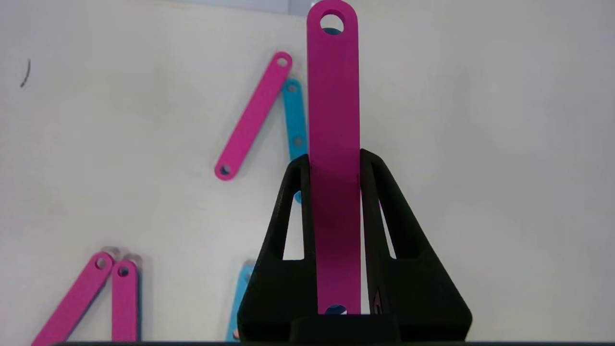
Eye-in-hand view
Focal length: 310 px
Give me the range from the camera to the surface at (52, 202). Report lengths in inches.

11.0

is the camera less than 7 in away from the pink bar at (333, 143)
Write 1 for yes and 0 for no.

1

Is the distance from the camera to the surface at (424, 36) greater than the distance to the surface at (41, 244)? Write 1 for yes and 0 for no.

1

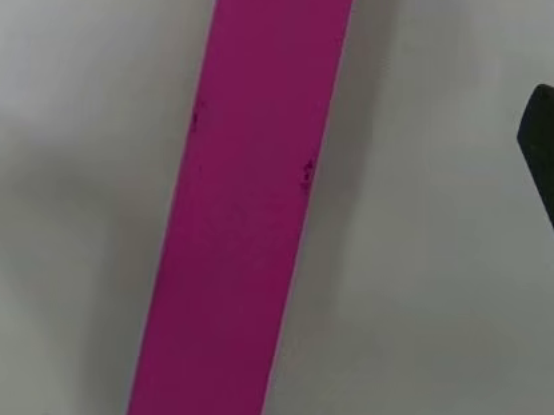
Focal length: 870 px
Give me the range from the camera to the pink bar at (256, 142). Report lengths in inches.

5.0

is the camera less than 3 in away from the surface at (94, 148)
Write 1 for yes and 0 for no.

0

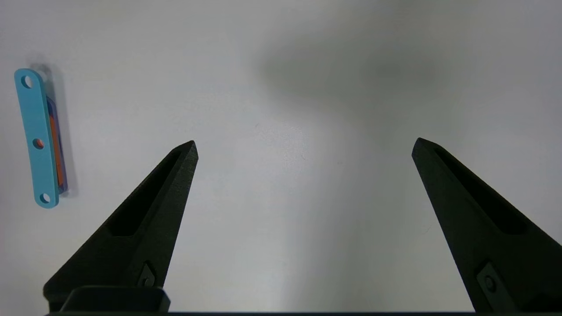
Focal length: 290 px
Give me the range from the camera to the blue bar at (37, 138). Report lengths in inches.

9.1

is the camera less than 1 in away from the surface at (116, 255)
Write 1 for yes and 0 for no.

0

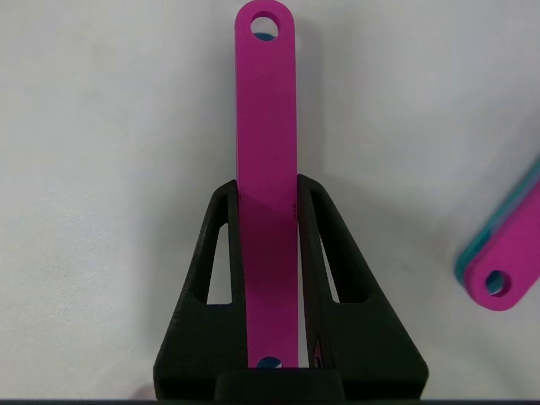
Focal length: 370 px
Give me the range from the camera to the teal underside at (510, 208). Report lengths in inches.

5.5

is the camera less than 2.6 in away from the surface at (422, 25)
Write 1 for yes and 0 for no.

0

